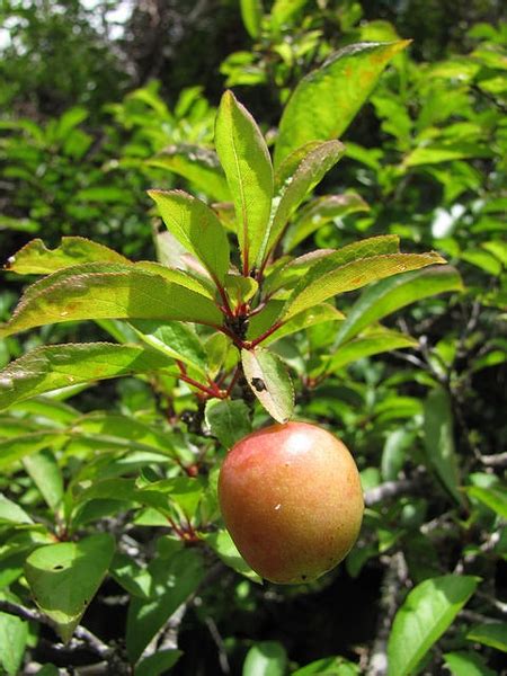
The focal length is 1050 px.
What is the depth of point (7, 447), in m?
0.23
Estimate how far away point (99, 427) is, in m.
0.23
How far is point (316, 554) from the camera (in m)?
0.18
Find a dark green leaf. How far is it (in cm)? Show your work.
Position in the image: (350, 276)
Edge pixels: (287, 300), (437, 254)
Apparent size = √((437 − 287)² + (300 − 254)²) = 157 px
Physical size ≈ 2.8 cm
Depth = focal length × physical size ÷ apparent size = 1050 × 2.8 ÷ 157 = 18.7 cm
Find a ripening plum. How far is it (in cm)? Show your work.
Position in the image: (291, 501)
Edge pixels: (279, 425), (303, 581)
Apparent size = √((303 − 279)² + (581 − 425)²) = 158 px
Physical size ≈ 2.7 cm
Depth = focal length × physical size ÷ apparent size = 1050 × 2.7 ÷ 158 = 17.9 cm
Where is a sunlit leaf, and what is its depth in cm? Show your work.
Position in the image: (245, 175)
Edge pixels: (229, 91), (254, 265)
Apparent size = √((254 − 229)² + (265 − 91)²) = 176 px
Physical size ≈ 3.3 cm
Depth = focal length × physical size ÷ apparent size = 1050 × 3.3 ÷ 176 = 19.7 cm
